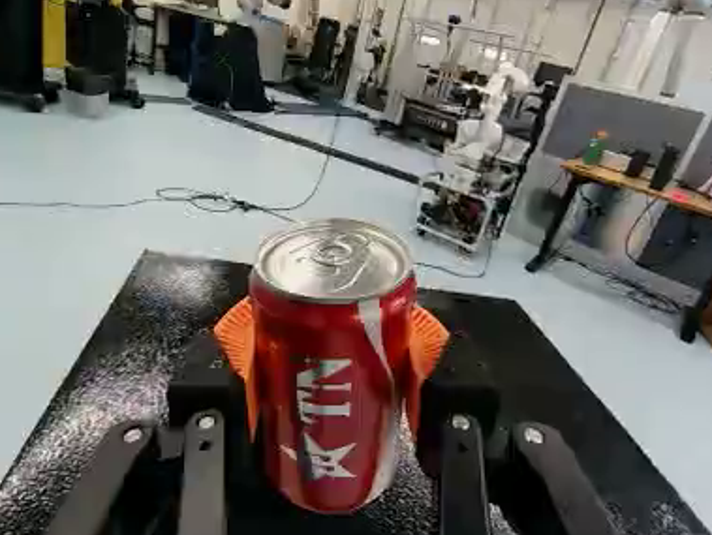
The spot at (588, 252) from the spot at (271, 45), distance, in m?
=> 6.195 m
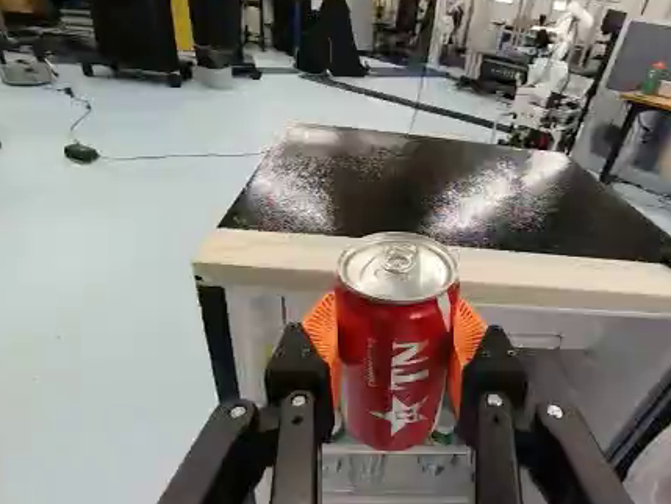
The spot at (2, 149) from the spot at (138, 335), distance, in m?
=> 1.971 m
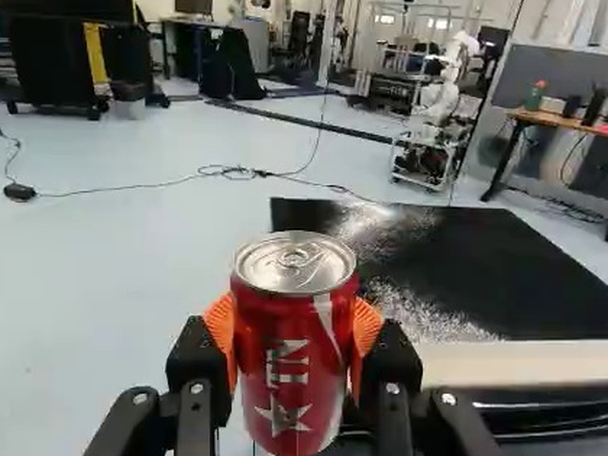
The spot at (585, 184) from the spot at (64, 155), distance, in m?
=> 4.357 m
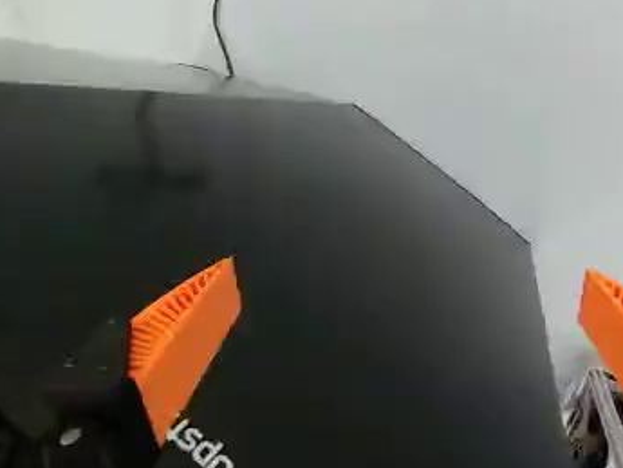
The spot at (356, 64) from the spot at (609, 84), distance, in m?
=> 0.498 m
